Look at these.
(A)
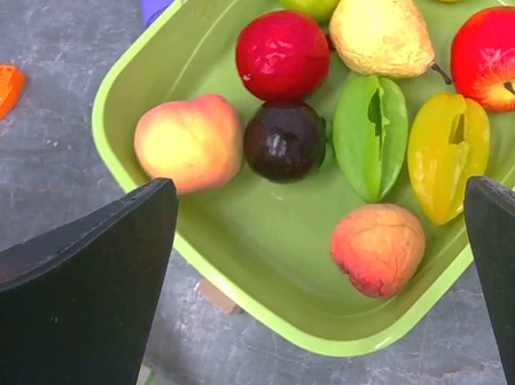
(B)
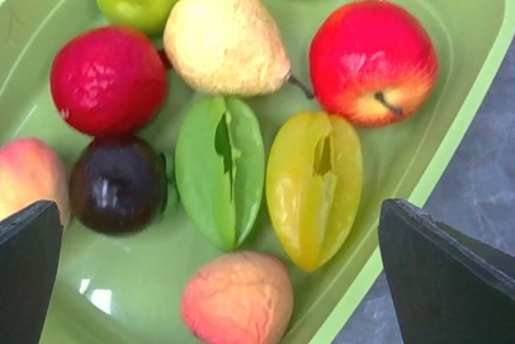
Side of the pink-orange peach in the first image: right.
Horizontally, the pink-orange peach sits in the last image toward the left.
